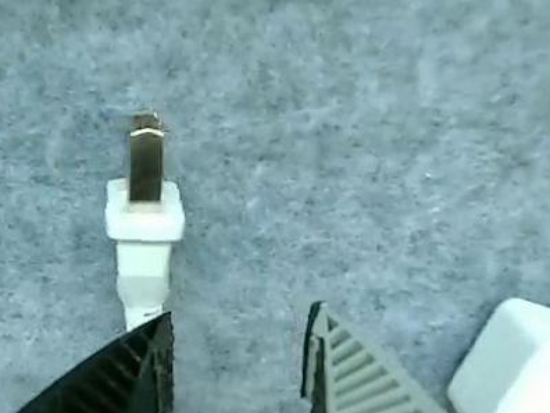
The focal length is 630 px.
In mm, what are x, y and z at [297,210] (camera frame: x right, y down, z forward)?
(5, 1, 134)

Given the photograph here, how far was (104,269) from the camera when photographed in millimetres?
135

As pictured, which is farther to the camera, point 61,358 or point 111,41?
point 61,358

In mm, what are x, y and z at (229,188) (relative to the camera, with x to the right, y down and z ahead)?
(-9, -4, 131)

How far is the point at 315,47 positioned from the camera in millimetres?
123

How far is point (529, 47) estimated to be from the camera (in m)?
0.13

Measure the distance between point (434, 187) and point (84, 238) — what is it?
0.245 feet

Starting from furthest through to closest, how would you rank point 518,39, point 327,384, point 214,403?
point 214,403 > point 518,39 > point 327,384

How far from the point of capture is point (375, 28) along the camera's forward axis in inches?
4.83

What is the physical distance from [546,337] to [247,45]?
8.1 centimetres

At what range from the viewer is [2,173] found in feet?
0.41

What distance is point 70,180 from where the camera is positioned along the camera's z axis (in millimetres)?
127

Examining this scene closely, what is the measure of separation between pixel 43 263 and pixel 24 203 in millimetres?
14

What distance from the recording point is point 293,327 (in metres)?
0.14

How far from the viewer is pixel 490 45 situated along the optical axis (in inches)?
4.96

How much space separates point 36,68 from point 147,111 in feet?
0.07

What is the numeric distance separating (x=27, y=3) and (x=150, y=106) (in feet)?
0.10

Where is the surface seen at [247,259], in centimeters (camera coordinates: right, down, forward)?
(-0.6, 1.2, 13.7)

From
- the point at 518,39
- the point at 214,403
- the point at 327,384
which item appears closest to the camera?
the point at 327,384

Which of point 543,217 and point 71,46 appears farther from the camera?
point 543,217

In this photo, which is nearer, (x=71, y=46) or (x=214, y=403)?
(x=71, y=46)

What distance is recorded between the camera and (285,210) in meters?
0.13

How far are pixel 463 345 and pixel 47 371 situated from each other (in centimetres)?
9.8
